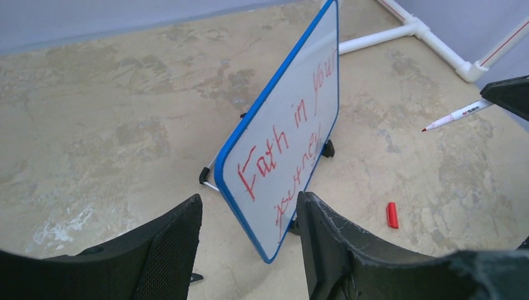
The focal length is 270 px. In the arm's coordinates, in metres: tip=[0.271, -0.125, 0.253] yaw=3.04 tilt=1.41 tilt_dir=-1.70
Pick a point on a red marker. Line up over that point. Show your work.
Red marker: pixel (458, 114)
Where the gripper would land: (230, 268)
Offset right in the image ≈ 0.220 m
Offset up in the image ≈ 0.125 m
Image right, in the arm's axes = (cos(yaw), sin(yaw)) = (cos(3.04), sin(3.04)) = (-0.995, 0.101)
Image up, in the arm's axes = (-sin(yaw), cos(yaw)) = (-0.101, -0.995)
Move = offset right × image right + offset up × image up = 0.220 × (-0.995, 0.101) + 0.125 × (-0.101, -0.995) = (-0.232, -0.102) m
New position = tip + move = (0.271, -0.125) + (-0.232, -0.102) = (0.039, -0.227) m
Length of the move = √((-0.232)² + (-0.102)²) = 0.253 m
Lined up before moving (within 0.02 m)? 0.253 ≥ 0.02, so no
